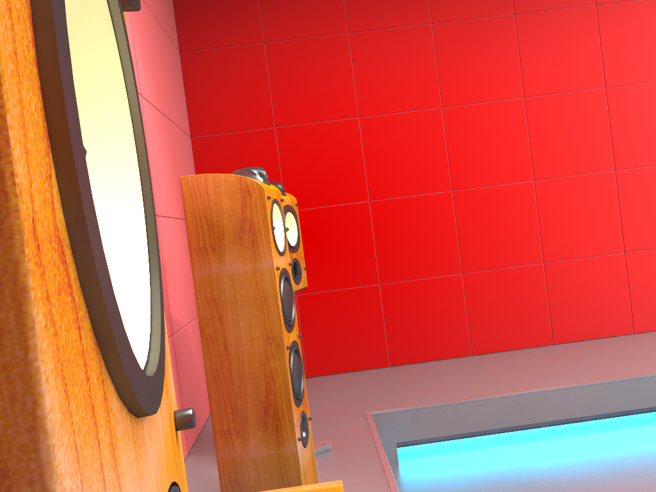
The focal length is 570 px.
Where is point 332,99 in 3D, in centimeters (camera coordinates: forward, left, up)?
(336, -3, 87)

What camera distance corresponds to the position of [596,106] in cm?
342

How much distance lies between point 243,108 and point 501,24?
63.7 inches

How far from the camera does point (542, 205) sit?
135 inches

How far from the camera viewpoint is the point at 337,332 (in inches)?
133

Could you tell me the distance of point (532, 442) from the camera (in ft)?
8.73

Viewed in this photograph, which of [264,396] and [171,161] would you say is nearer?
[264,396]

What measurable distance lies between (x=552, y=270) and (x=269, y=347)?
2442mm

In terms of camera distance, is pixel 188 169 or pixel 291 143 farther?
pixel 291 143

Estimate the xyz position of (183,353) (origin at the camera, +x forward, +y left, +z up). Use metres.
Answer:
(2.50, 0.64, -0.48)

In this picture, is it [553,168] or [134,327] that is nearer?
[134,327]

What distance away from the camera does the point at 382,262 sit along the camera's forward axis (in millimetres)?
3389

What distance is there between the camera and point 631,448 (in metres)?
2.46

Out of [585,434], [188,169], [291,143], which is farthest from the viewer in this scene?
[291,143]

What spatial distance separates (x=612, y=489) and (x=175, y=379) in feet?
5.70

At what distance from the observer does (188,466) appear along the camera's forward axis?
2.23m

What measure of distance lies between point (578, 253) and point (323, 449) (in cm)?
210

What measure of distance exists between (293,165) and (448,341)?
1.40m

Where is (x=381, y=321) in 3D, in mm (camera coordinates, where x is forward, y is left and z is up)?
(3394, -320, -450)

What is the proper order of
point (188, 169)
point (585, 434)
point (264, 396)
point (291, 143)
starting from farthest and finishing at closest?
point (291, 143) → point (188, 169) → point (585, 434) → point (264, 396)

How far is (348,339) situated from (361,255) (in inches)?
19.8

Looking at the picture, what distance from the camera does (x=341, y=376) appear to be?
10.9 feet

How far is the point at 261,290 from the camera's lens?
1.51 meters
